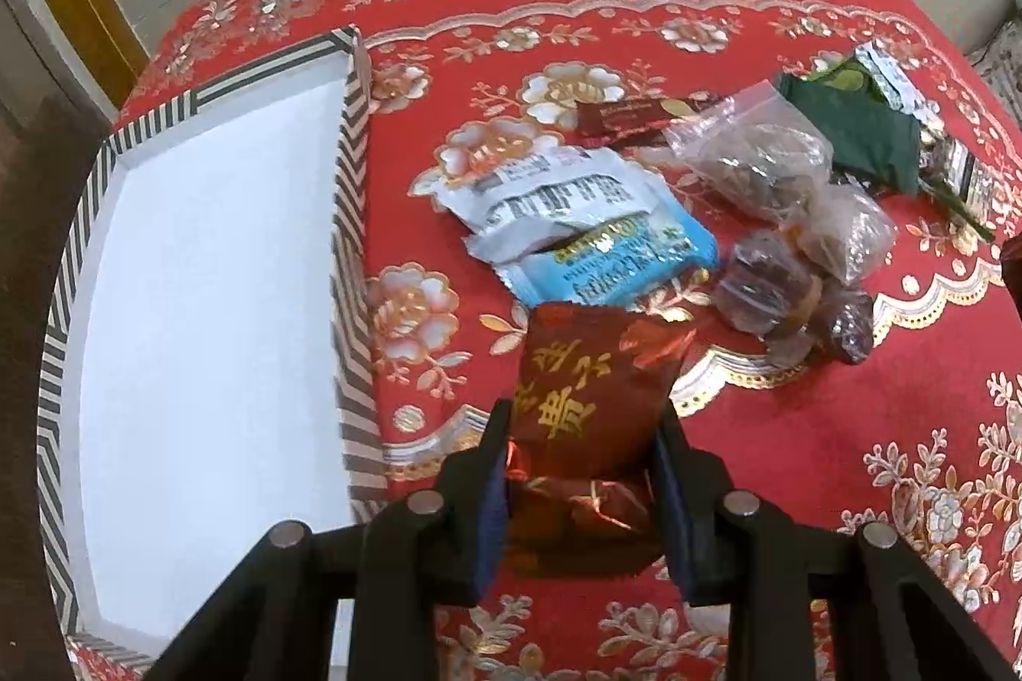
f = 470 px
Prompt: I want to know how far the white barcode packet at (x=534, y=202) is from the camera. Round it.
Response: 18 cm, roughly.

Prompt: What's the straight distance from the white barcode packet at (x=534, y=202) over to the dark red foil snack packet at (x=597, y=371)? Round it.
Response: About 10 cm, straight-line.

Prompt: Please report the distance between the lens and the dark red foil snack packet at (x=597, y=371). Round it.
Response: 10 cm, roughly.

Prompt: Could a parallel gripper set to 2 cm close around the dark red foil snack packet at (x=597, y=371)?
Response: Nope.

